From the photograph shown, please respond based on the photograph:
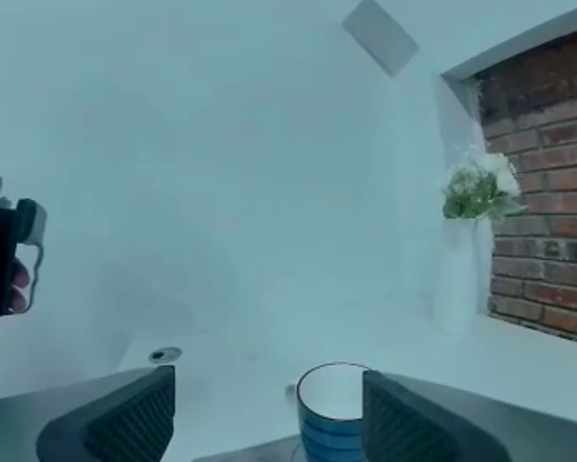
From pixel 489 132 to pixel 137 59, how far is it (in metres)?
0.938

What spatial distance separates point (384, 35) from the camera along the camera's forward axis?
614mm

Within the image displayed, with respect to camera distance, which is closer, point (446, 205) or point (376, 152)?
point (446, 205)

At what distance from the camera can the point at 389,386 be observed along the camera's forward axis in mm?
75

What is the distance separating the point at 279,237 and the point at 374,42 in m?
0.651

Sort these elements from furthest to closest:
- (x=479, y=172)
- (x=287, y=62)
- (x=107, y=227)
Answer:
(x=287, y=62) > (x=107, y=227) > (x=479, y=172)

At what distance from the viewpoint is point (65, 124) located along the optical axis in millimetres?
411

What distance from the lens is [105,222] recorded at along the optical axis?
45.4cm

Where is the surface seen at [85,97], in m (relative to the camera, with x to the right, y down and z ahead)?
(-0.443, -0.305, 0.425)

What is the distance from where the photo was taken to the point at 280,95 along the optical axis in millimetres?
591

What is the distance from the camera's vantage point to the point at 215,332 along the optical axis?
531mm

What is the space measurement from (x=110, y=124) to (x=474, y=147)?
94.8 centimetres

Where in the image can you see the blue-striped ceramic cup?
(337, 424)

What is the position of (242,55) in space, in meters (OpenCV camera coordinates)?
(-0.107, -0.438, 0.553)

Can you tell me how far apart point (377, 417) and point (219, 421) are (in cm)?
27.6

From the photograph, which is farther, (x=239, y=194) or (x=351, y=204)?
(x=351, y=204)

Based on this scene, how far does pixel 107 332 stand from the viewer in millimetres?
451

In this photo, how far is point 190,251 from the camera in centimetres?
52.2
